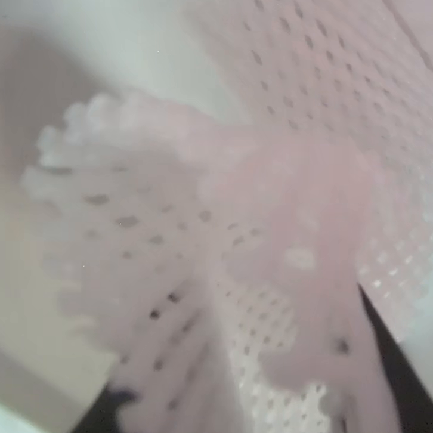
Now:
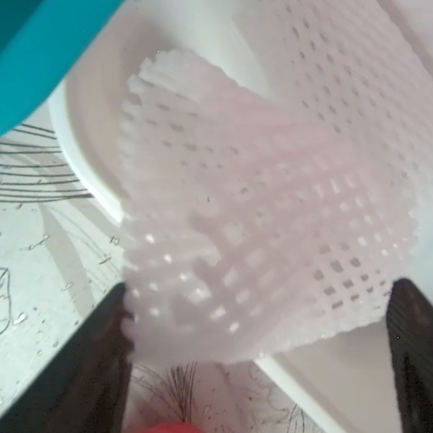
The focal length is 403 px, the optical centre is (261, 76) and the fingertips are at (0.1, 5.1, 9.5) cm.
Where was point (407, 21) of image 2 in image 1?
[399, 10]
